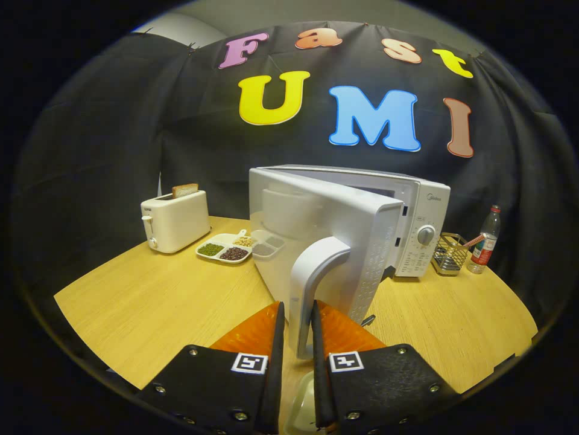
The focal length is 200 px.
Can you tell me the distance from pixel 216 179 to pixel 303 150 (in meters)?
0.386

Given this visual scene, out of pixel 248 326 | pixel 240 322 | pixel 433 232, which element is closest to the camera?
pixel 248 326

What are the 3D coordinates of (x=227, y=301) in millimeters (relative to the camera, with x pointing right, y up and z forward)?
(-114, -172, 315)

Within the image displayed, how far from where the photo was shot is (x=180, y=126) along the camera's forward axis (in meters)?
0.740

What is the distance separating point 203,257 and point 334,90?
79.8 cm

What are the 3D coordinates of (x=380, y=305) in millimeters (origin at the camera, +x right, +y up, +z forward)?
(165, -182, 297)

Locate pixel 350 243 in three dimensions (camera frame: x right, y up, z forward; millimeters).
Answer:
(40, -19, 122)

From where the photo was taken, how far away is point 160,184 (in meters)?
0.833

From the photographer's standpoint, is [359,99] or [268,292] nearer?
[268,292]

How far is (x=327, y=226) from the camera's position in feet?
0.473

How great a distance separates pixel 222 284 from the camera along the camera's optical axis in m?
0.363

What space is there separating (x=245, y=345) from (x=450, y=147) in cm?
86.2

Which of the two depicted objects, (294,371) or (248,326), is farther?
(294,371)

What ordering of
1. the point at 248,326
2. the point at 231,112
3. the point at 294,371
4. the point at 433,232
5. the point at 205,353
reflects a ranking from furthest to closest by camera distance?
the point at 231,112 → the point at 433,232 → the point at 294,371 → the point at 248,326 → the point at 205,353

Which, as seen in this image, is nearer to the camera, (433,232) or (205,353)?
(205,353)

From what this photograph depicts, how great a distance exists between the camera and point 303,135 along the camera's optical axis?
27.18 inches

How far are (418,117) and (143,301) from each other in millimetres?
1020

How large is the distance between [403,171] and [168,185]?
103.0 centimetres

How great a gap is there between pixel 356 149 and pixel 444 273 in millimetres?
554

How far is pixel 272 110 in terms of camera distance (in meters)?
0.682

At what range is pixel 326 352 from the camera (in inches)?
2.88

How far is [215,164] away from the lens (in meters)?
0.780

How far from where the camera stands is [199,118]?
28.57 inches
